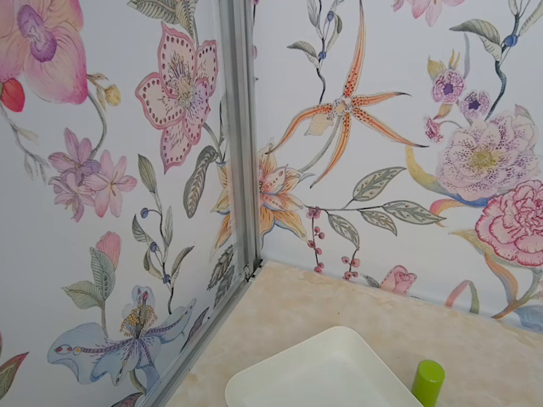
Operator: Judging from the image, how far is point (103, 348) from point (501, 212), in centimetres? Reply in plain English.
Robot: Measured point to point, point (103, 348) and point (501, 212) are 54 cm apart.
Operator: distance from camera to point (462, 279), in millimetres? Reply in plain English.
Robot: Seen from the camera, point (462, 279) lies at a depth of 551 mm.
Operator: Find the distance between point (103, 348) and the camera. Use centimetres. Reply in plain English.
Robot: From the lens, point (103, 348) is about 40 cm away.
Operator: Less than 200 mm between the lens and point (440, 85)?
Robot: No.
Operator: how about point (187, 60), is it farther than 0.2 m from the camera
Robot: Yes.
